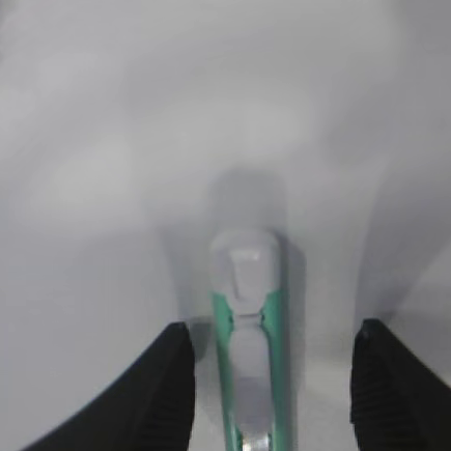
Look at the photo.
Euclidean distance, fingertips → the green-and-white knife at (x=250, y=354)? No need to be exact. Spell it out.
One centimetre.

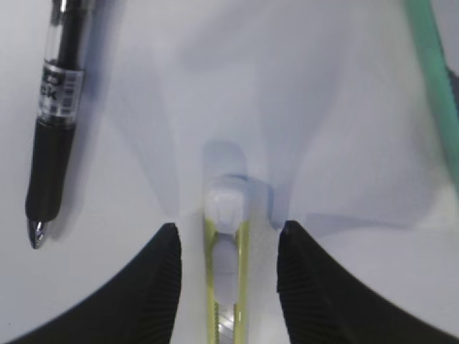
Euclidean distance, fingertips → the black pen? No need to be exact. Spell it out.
Seven centimetres.

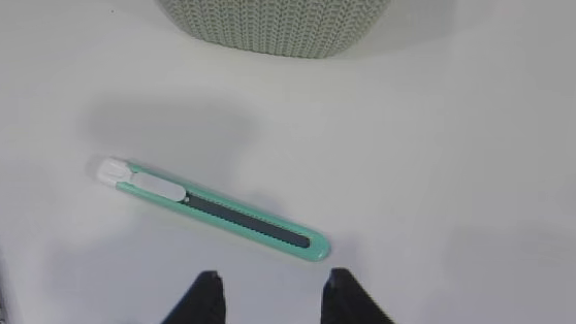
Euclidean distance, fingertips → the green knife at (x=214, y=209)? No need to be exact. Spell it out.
Fifteen centimetres.

